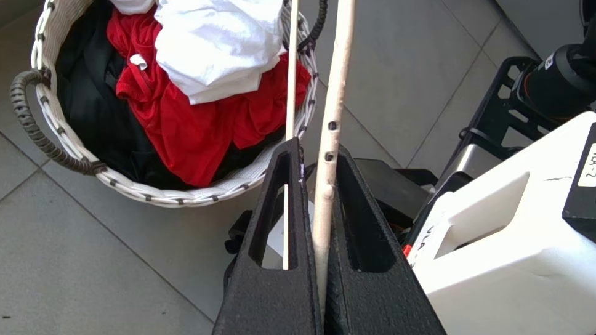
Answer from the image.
### Tell me whether the spot at (105, 50) is closer to the camera than the spot at (108, 257).
yes

### How far away does the spot at (422, 36) sit from the point where this was shot, in millimetres? Use a full sentence.
The spot at (422, 36) appears at a camera distance of 1333 mm.

### How far does the spot at (43, 291) lie from the point of view of this shot, in millimetres? Use a full sentence.
In camera coordinates, the spot at (43, 291) has a depth of 687 mm.

### Check: the spot at (484, 47) nearer than 700 mm to camera?
no

### At what distance from the camera does the spot at (39, 168) appear, in millimetres? Use a full sentence.
Along the camera's viewing axis, the spot at (39, 168) is 726 mm out.

### Let me know the depth of the spot at (455, 90). In millimetres, please. Use a full sentence.
The spot at (455, 90) is at a depth of 1352 mm.

